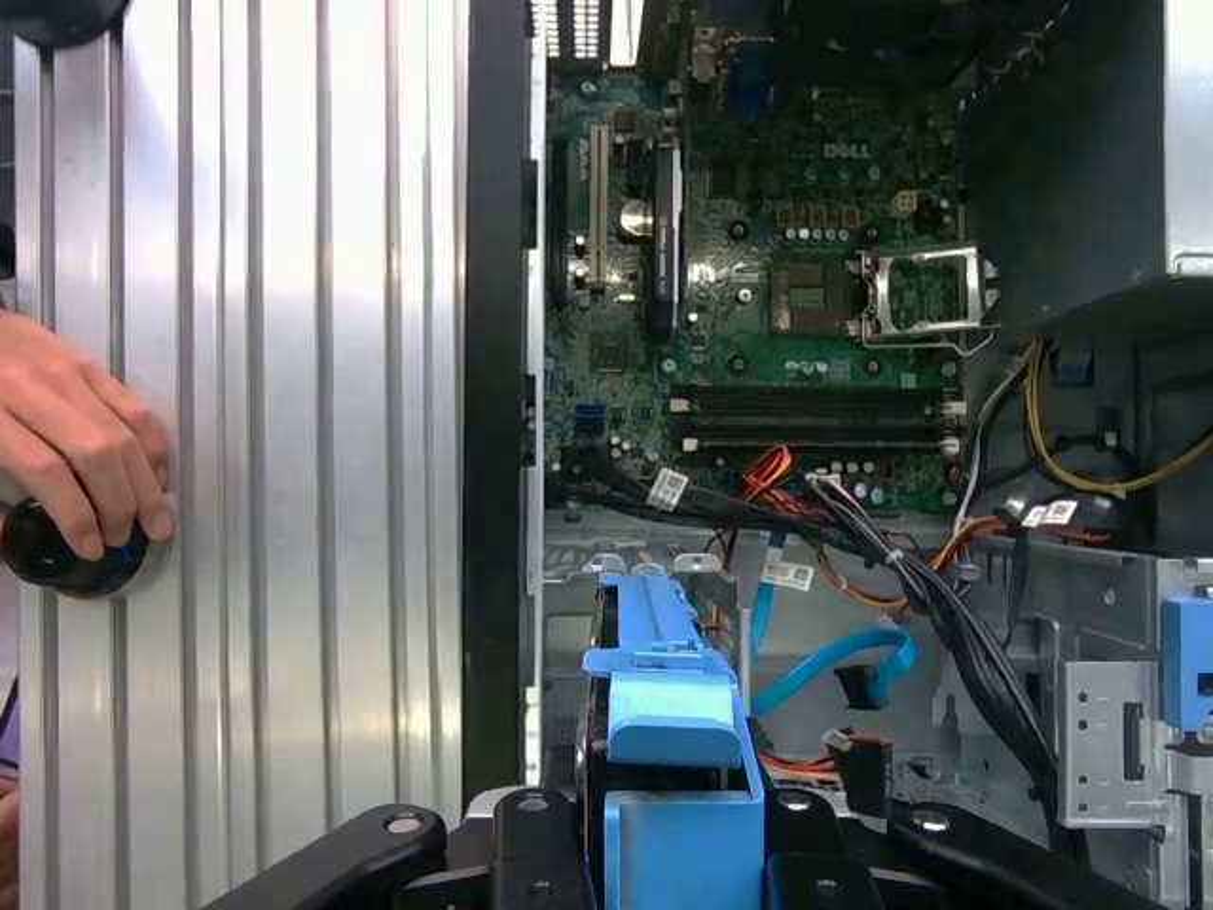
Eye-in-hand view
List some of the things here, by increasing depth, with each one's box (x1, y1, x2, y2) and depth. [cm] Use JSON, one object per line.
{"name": "black cable bundle", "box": [561, 447, 1086, 863], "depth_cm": 31.1}
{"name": "green motherboard", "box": [546, 72, 963, 514], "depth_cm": 41.5}

